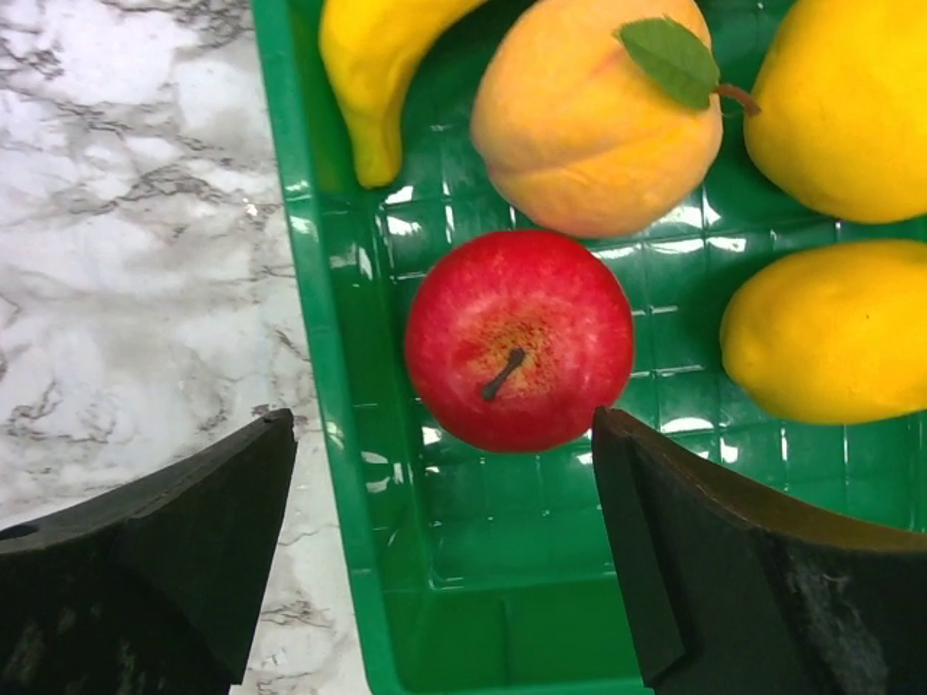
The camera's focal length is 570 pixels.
Left or right: which lateral move takes the gripper away from the food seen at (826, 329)?
A) left B) right
Answer: A
In image coordinates, must the banana move up or down to reach the food?
A) down B) up
Answer: A
The green tray seen at (484, 587) doesn't move. Which way, right or left, does the food need to travel in the image to reach it?
A) right B) left
Answer: B
Is the gripper pointing at the red apple with an error of more than 1 centimeter?
A) No B) Yes
Answer: B
The banana is the target. Which way does the food have to move in the image to reach it, right or left?
A) right B) left
Answer: B
Horizontal direction for moving the food to the peach? (left/right)
A) left B) right
Answer: A
